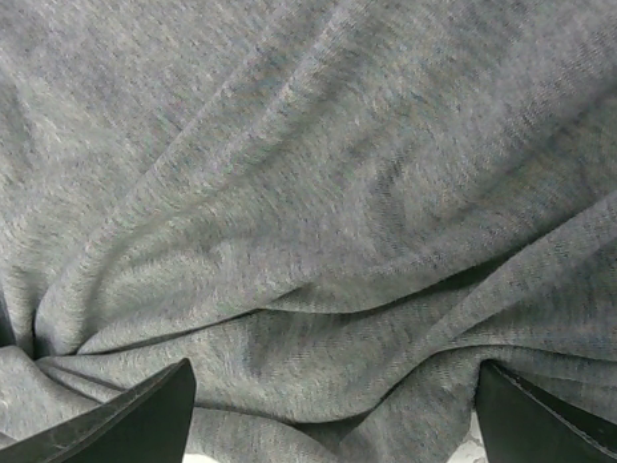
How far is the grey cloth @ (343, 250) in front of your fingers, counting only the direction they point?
2.6 centimetres
